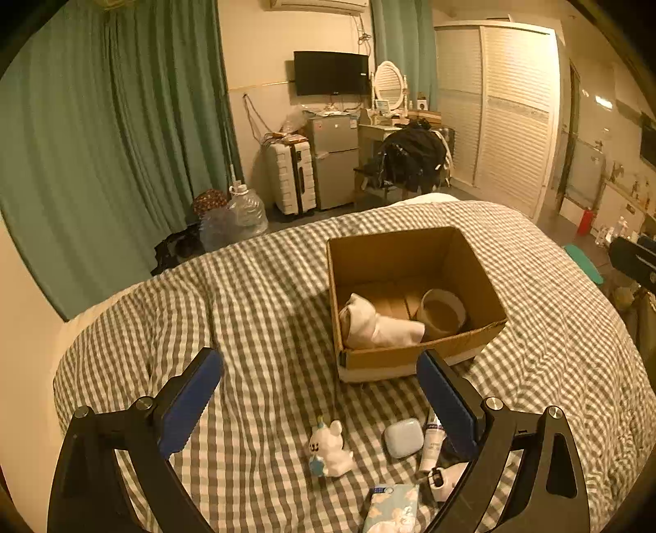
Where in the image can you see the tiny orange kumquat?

I can't spot any tiny orange kumquat.

